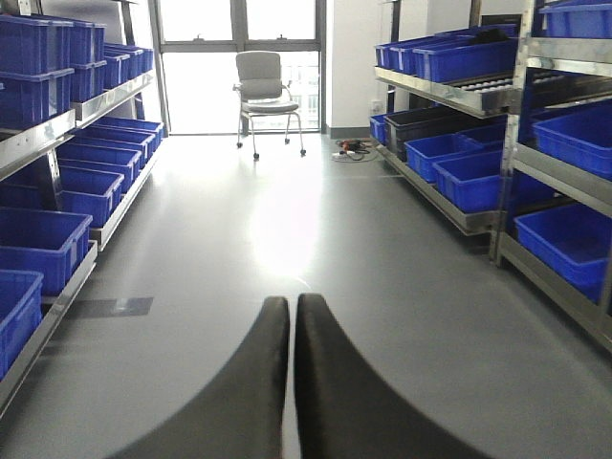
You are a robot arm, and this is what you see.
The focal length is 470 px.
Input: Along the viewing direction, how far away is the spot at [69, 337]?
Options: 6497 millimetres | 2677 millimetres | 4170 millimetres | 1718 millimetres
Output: 1718 millimetres
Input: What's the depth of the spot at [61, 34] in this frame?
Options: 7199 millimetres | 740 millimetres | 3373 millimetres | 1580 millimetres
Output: 1580 millimetres
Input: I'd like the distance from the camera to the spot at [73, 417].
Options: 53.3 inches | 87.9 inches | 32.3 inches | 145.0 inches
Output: 53.3 inches
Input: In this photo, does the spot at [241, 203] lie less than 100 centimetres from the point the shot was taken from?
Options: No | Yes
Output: No
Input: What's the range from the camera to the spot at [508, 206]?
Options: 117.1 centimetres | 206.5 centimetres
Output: 206.5 centimetres
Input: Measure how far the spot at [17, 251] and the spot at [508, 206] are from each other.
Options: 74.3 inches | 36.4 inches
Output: 74.3 inches
